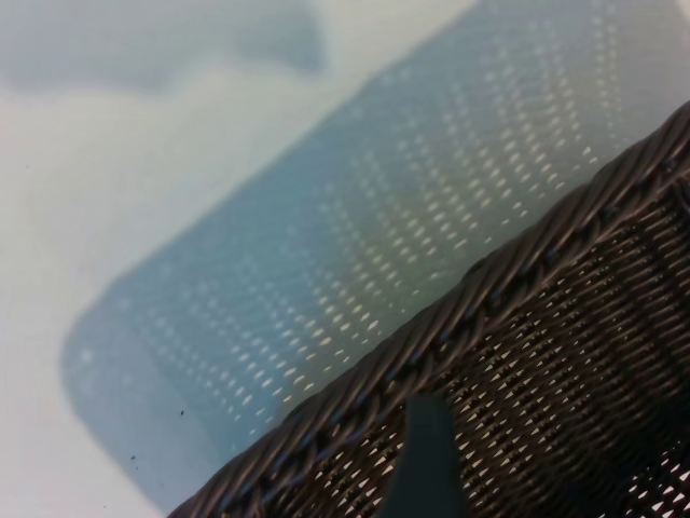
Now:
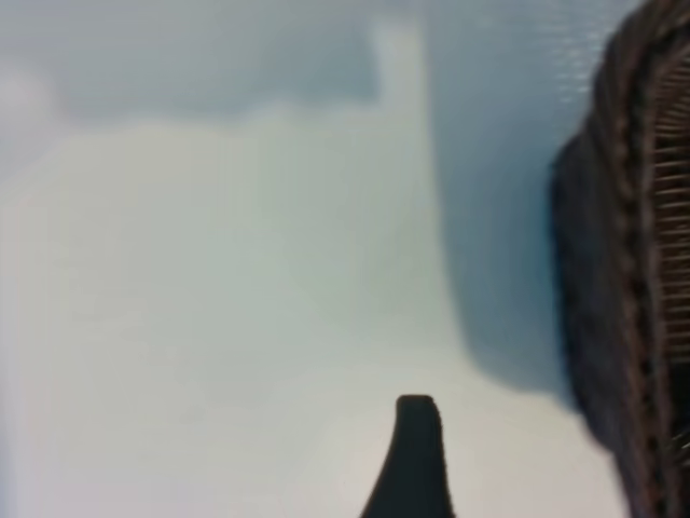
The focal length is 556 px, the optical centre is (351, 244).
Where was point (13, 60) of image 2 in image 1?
[57, 90]
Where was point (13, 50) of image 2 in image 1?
[56, 81]
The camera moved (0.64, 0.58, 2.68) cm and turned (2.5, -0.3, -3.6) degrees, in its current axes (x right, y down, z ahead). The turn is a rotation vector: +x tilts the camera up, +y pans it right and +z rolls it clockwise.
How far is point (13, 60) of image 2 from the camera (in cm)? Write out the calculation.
Same point in image 1: (57, 90)
Lens distortion: small
Corrected for the turn = (57, 90) rotated by (-2.5, 0.3, 3.6) degrees = (73, 98)
Shift in x = 73 - 13 = 60 px
Pixels from centre = 73 - 351 = -278 px
Depth = (focal length * move right - pixels from centre * move ahead) / shift = (556 * 0.64 - (-278) * 2.68) / 60 = (355.84 - (-745.04)) / 60 = 1100.88 / 60 = 18.3 cm
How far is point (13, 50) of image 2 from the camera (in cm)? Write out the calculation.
Same point in image 1: (56, 81)
Lens distortion: small
Corrected for the turn = (56, 81) rotated by (-2.5, 0.3, 3.6) degrees = (73, 90)
Shift in x = 73 - 13 = 60 px
Pixels from centre = 73 - 351 = -278 px
Depth = (focal length * move right - pixels from centre * move ahead) / shift = (556 * 0.64 - (-278) * 2.68) / 60 = (355.84 - (-745.04)) / 60 = 1100.88 / 60 = 18.3 cm
